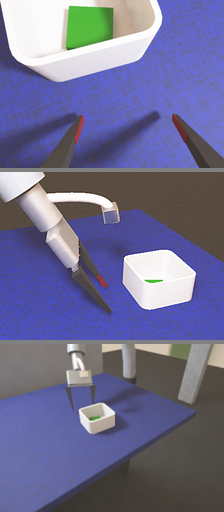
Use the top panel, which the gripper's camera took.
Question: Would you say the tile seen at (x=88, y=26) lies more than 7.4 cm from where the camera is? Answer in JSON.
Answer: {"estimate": true}

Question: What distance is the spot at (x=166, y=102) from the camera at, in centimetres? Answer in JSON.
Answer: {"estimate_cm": 15.2}

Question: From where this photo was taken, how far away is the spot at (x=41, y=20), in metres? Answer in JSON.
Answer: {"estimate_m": 0.161}

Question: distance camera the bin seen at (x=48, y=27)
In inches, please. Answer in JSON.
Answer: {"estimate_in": 6.3}

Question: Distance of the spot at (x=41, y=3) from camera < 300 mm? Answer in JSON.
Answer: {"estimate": true}

